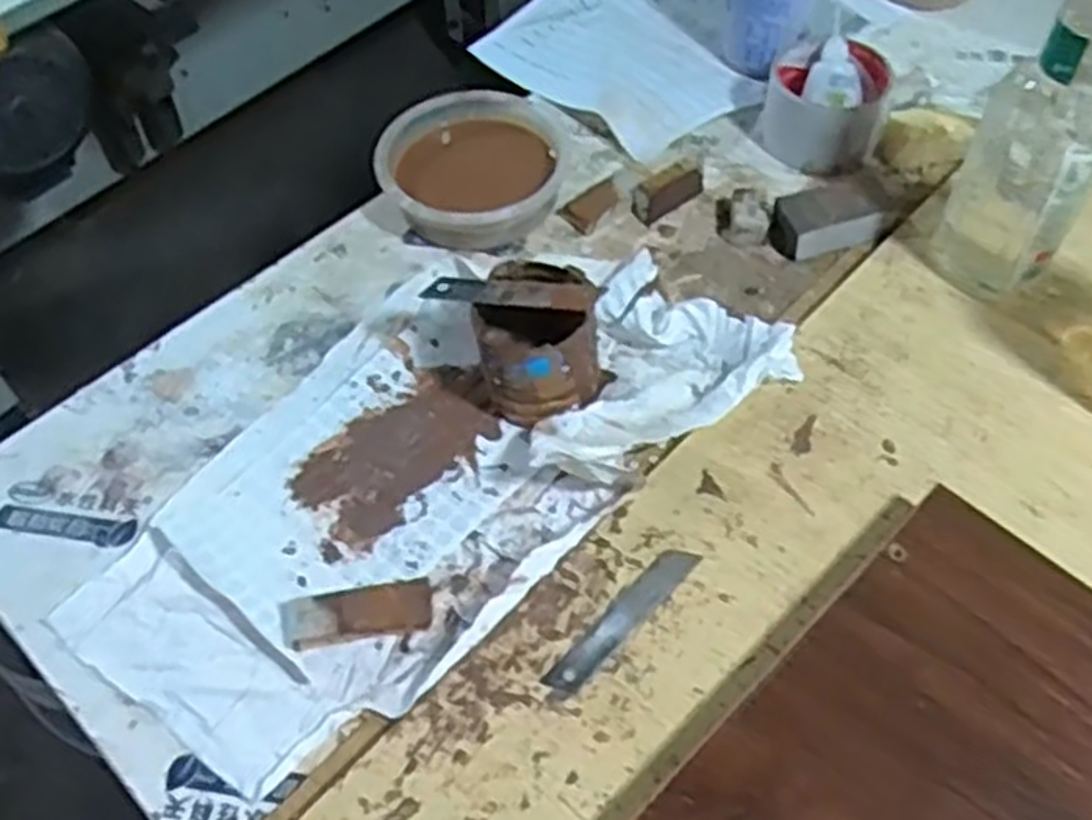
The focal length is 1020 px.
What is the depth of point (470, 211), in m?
0.676
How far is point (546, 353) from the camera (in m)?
0.538
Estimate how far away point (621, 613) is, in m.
0.503
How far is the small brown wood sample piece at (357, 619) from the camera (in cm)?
51.4
